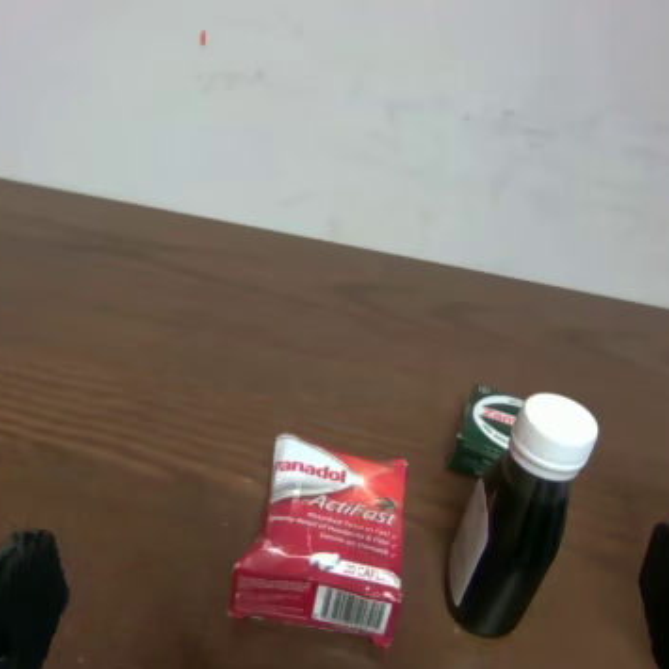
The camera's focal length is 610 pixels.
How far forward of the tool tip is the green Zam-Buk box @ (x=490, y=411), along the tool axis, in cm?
Along the tool axis, the green Zam-Buk box @ (x=490, y=411) sits beyond the tool tip by 24.6 centimetres.

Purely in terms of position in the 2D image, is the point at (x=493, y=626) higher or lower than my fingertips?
In the 2D image, the point at (x=493, y=626) appears lower than the fingertips.

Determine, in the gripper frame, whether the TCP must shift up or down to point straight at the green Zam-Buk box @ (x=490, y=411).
To aim directly at the green Zam-Buk box @ (x=490, y=411), the end effector must shift, in its own frame, down.

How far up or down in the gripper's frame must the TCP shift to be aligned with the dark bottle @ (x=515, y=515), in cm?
The up/down offset of the dark bottle @ (x=515, y=515) from the tool axis, in the gripper's own frame, is 9.3 centimetres down.

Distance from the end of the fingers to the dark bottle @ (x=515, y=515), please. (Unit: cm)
The gap from the gripper tips to the dark bottle @ (x=515, y=515) is around 16.2 centimetres.

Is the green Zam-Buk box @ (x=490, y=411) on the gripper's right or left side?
With respect to the fingers, the green Zam-Buk box @ (x=490, y=411) is located on the right.

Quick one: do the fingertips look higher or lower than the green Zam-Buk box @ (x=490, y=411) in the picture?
The fingertips are lower in the picture.

